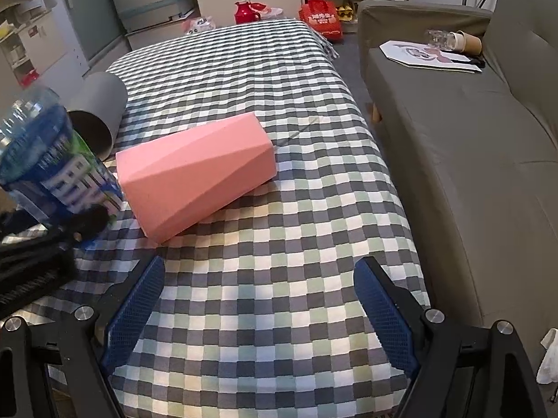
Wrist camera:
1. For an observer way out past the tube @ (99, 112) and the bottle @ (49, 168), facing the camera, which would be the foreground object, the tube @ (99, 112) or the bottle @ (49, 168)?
the tube
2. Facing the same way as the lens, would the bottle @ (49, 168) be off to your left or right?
left
